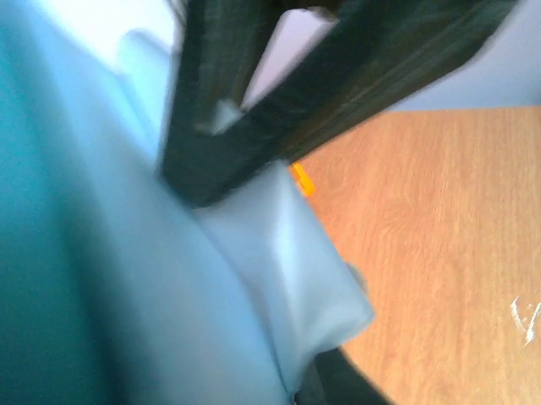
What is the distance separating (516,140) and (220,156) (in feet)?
1.871

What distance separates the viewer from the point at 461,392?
308 millimetres

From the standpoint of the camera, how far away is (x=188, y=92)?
7.1cm

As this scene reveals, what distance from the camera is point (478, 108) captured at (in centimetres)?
56.2

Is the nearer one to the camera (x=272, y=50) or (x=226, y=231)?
(x=226, y=231)

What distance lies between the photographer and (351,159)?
576 millimetres

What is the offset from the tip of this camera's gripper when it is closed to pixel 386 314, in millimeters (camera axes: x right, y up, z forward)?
(136, -98, 284)

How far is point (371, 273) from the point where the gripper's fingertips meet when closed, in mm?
354

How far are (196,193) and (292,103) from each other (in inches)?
1.15

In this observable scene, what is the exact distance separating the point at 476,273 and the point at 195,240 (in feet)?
1.310

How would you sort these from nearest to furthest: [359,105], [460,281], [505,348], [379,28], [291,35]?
1. [379,28]
2. [359,105]
3. [505,348]
4. [460,281]
5. [291,35]

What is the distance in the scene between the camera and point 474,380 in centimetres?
31.0

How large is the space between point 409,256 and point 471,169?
0.176 meters

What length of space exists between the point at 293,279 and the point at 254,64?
0.183 feet

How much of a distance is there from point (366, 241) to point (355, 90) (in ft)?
1.370

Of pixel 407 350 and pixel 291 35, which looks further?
pixel 291 35

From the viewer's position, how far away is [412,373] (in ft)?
1.086

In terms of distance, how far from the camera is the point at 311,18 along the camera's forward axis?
1.994ft

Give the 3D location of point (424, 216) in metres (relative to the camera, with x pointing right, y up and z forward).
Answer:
(0.215, -0.022, 0.451)

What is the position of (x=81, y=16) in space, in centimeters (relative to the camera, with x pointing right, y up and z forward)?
(-30.0, 29.7, 52.8)

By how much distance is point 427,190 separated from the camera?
47.9cm

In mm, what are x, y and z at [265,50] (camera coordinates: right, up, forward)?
(-1, 41, 91)

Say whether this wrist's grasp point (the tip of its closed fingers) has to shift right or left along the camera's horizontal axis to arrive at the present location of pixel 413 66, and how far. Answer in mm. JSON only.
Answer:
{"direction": "right", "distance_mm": 30}

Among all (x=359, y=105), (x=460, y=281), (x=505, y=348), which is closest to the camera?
(x=359, y=105)

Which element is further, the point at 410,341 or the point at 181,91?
the point at 410,341

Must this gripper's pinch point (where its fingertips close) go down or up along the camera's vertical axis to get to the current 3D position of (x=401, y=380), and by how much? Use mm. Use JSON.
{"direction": "down", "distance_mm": 148}

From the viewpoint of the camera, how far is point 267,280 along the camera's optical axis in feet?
0.249
